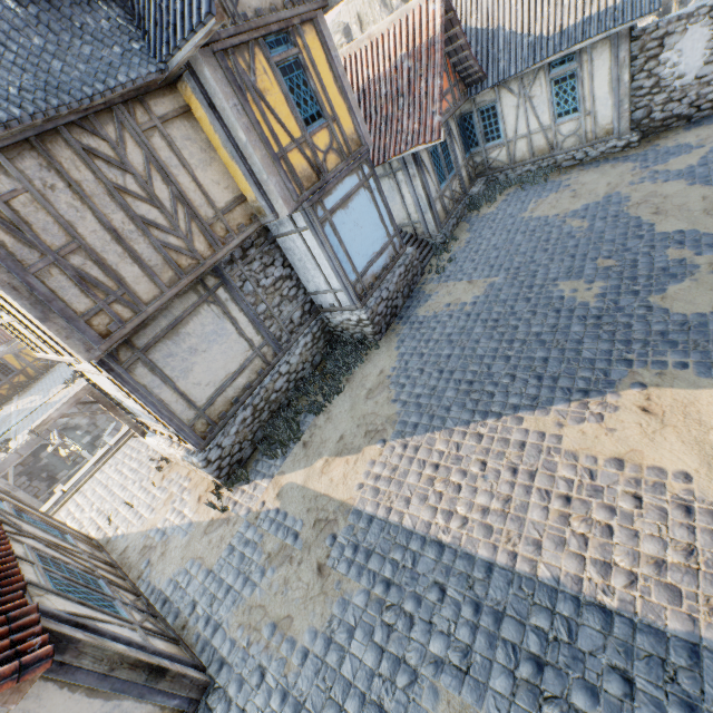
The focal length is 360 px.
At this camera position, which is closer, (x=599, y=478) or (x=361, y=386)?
(x=599, y=478)

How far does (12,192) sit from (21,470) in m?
17.3

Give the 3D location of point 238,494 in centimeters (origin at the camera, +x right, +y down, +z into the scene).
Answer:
(-261, 305, 791)

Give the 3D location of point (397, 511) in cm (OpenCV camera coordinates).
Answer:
(68, 260, 596)

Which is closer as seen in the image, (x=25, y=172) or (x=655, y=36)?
(x=25, y=172)

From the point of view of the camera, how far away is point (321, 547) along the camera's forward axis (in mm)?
6086

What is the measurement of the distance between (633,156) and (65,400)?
1751 cm

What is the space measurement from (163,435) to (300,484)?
4059mm

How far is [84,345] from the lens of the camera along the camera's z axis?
5.78 meters

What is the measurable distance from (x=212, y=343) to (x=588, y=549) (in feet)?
25.0

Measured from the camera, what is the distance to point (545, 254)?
374 inches

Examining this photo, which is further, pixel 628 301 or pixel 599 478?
pixel 628 301

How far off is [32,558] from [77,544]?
8.97 feet

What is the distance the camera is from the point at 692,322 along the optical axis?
20.2ft

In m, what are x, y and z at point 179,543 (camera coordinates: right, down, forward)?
(-3.76, 3.97, 7.59)

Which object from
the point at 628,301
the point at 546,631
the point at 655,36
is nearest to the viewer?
the point at 546,631

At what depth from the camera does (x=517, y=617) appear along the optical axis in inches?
169

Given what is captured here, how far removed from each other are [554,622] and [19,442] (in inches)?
875

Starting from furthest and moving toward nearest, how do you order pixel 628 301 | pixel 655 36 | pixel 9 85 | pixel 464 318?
pixel 655 36
pixel 464 318
pixel 628 301
pixel 9 85

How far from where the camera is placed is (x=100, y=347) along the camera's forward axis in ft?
19.3

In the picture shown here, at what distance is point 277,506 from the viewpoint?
23.5 ft

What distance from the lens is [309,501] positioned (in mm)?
6906

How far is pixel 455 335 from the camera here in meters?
8.66
